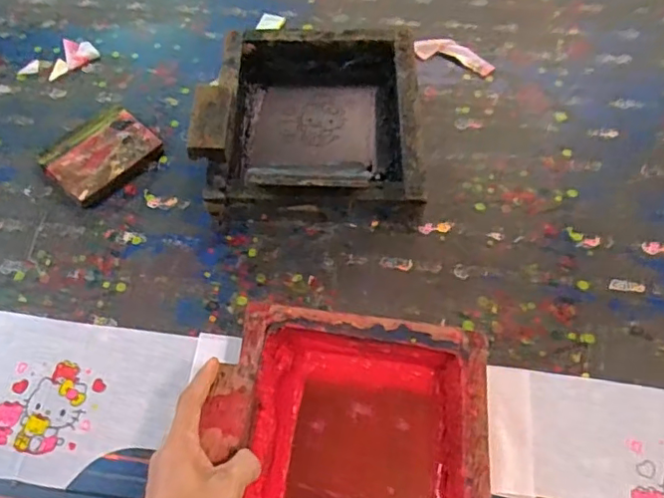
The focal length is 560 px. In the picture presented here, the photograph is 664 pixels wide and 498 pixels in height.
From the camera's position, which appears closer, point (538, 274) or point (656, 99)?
point (538, 274)

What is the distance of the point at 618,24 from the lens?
76.0 centimetres

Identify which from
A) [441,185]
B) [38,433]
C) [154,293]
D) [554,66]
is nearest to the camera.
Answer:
[38,433]

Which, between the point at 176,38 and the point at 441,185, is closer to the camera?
the point at 441,185

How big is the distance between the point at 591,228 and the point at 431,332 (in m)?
0.234

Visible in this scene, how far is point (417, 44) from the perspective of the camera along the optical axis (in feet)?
2.429

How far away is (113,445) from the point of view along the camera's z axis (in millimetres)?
499

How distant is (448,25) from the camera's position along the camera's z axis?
0.770 m

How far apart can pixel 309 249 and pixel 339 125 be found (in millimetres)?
174

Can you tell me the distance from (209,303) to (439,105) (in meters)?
0.365

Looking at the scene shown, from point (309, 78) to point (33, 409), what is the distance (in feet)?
1.645

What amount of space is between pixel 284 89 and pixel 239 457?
18.68 inches

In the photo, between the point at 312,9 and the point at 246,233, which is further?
the point at 312,9

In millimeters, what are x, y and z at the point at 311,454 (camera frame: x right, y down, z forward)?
(-19, 182, 497)

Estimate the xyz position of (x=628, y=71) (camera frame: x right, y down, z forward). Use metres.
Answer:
(0.365, -0.219, 0.713)

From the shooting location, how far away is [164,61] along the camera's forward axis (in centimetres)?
73.6

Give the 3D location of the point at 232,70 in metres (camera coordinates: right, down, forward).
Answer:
(-0.120, -0.215, 0.669)

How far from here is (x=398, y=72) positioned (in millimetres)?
663

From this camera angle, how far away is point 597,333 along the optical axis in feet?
1.811

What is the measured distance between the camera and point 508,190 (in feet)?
2.093

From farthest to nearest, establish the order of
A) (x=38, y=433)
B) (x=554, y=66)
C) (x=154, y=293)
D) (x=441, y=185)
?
(x=554, y=66) > (x=441, y=185) > (x=154, y=293) > (x=38, y=433)

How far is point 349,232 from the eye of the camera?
0.609 metres

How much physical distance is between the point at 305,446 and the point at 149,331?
0.627 feet
